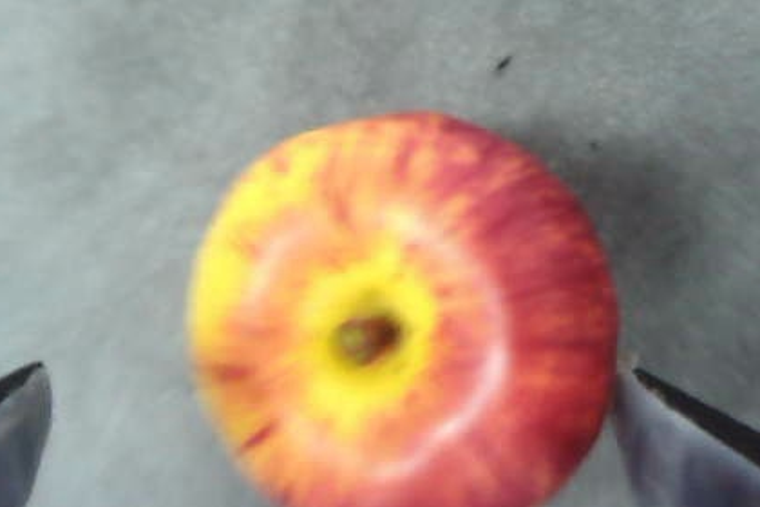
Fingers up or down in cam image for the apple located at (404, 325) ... Up.
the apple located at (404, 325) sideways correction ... 0.9 centimetres right.
